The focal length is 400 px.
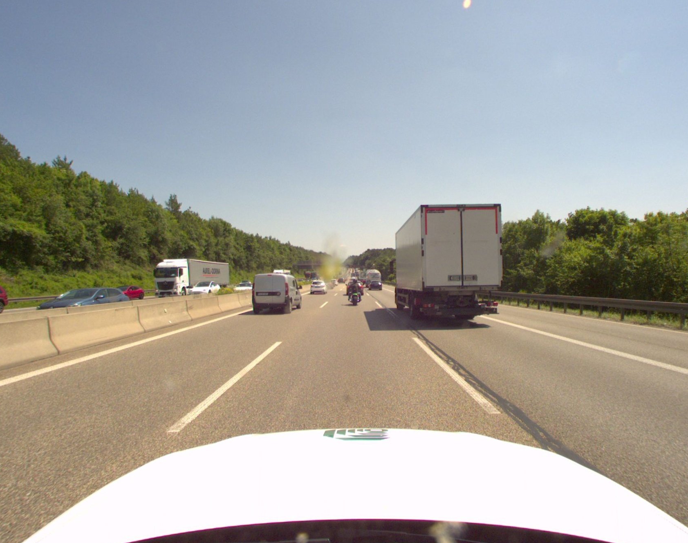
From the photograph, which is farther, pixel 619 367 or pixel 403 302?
pixel 403 302

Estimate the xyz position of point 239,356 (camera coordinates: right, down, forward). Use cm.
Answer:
(-210, 170, 802)

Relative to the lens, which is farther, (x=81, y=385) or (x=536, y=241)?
(x=536, y=241)

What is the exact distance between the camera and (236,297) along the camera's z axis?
73.0 ft

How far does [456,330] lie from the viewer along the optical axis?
1171cm

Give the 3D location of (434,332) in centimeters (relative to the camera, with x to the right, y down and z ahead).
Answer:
(266, 177, 1153)

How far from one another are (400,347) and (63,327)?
7.53 m

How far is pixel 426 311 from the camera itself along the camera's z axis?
1276 cm

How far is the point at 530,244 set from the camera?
1425 inches

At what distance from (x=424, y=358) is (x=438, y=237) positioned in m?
5.53

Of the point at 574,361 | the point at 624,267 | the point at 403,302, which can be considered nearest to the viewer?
the point at 574,361

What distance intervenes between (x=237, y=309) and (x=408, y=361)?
15.5 m

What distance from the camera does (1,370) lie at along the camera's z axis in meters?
7.14

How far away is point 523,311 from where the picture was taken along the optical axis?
61.6 feet

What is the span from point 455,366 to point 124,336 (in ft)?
29.4

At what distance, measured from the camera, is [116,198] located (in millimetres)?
59739

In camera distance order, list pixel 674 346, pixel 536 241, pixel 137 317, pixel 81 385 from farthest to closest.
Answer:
pixel 536 241 → pixel 137 317 → pixel 674 346 → pixel 81 385

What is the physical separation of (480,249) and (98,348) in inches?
419

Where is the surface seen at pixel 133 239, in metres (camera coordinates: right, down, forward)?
(-33.35, -4.96, 63.63)

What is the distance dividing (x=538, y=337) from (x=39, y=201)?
55089mm

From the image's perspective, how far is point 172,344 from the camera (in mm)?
9857

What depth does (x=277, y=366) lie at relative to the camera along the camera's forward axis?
7.03m

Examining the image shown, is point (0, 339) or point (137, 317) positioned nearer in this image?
point (0, 339)
